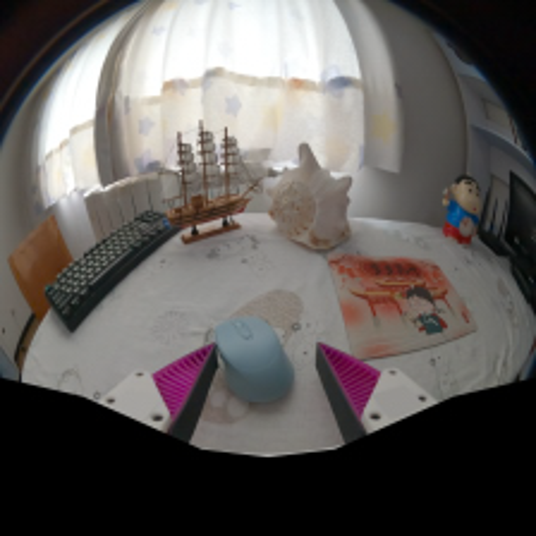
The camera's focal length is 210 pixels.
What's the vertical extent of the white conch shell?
150 millimetres
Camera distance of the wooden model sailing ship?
377 millimetres
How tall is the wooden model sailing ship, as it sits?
192 millimetres
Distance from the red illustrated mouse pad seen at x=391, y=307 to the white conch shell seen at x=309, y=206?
220 millimetres
